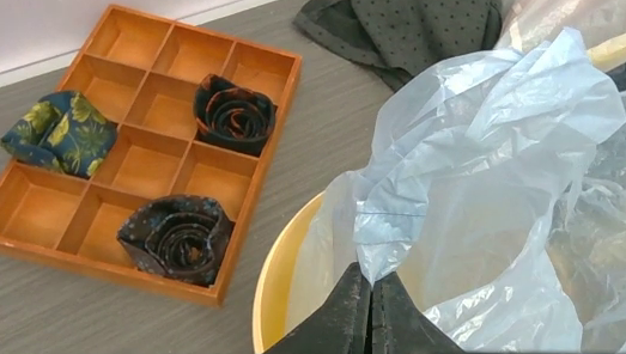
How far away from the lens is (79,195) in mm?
632

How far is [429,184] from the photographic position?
0.131 metres

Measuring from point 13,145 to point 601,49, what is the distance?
611 mm

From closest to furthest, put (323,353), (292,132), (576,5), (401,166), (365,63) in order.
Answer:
(323,353) < (401,166) < (576,5) < (292,132) < (365,63)

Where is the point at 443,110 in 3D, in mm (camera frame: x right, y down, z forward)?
(34, -17, 131)

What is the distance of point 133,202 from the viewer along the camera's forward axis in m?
0.617

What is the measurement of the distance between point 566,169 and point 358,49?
0.653 metres

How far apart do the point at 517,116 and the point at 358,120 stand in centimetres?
60.0

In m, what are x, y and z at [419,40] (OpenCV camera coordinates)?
(0.157, -0.200, 0.757)

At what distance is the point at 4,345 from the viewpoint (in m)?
0.555

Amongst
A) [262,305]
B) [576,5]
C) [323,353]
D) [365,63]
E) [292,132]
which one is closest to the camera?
[323,353]

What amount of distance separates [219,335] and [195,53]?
39.2 cm

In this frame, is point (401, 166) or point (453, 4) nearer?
point (401, 166)

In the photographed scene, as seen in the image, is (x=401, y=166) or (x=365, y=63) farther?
(x=365, y=63)

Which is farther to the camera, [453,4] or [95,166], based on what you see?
[453,4]

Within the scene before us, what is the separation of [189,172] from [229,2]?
0.308 meters

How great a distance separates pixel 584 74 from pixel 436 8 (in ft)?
2.126

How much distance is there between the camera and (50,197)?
0.633 m

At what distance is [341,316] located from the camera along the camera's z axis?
0.328 feet

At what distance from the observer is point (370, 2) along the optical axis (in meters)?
0.767

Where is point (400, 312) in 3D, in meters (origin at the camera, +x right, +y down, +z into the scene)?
(0.018, 0.027, 0.101)

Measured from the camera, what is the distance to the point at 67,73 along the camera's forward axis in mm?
672

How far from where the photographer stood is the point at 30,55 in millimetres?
738
